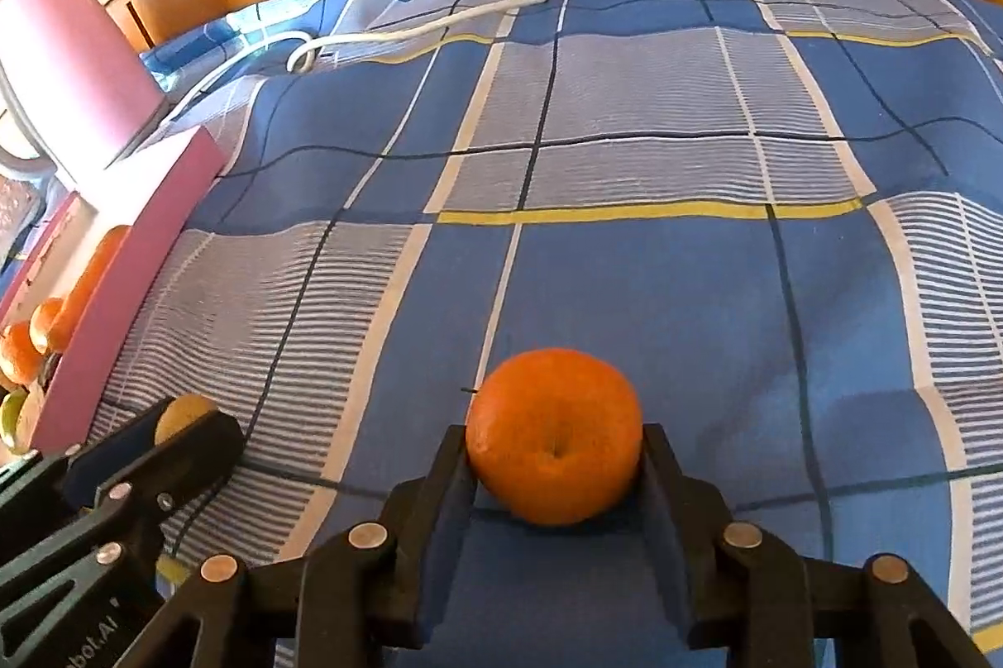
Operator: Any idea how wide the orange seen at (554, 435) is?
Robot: Around 3.9 cm, I'd say.
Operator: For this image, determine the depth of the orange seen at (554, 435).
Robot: Around 10.1 cm.
